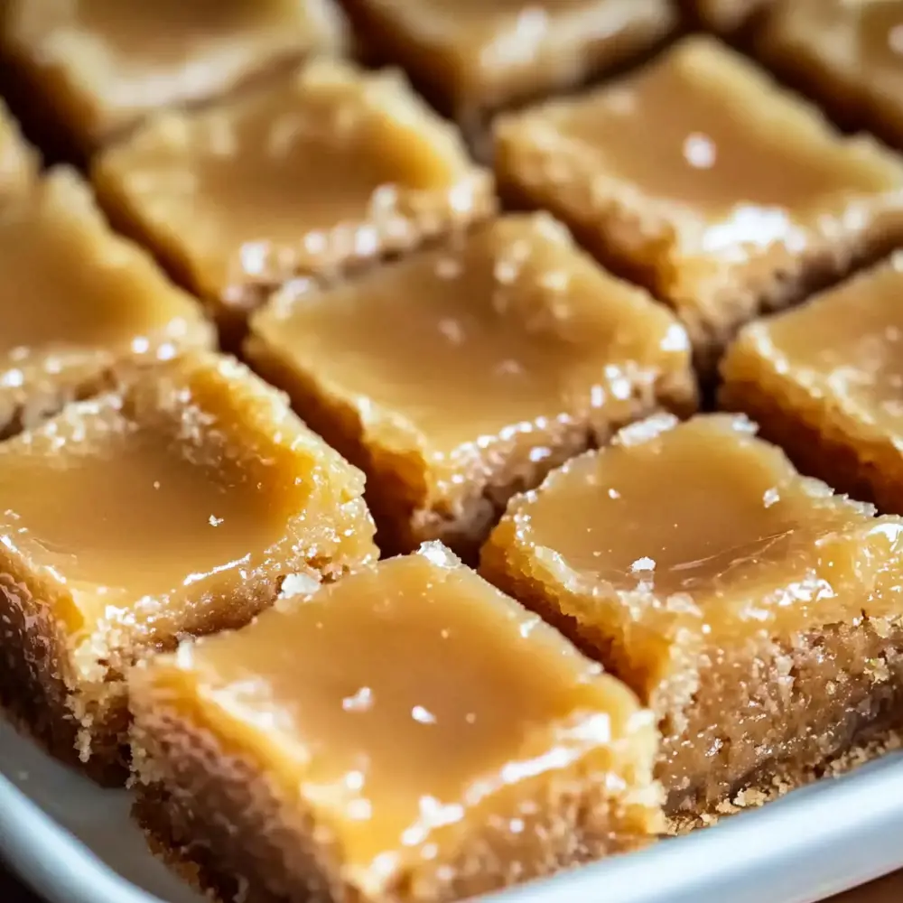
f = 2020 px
- how much deeper in the frame is the spot at pixel (863, 98) than the spot at pixel (153, 450)
In metres, please.
- 0.060 m
- Can you tell how far the dessert bar square at pixel (470, 373) is from the camera, in metres?
- 0.254 m
- What is the distance between the camera and the spot at pixel (30, 463), in metres?
- 0.235 m
- Depth estimate for the spot at pixel (468, 208), please. In metres, please.
- 0.280 m
- How far would I have to move to get from the dessert bar square at pixel (470, 373) to the spot at pixel (468, 208) in a straight line, in metres?
- 0.035 m
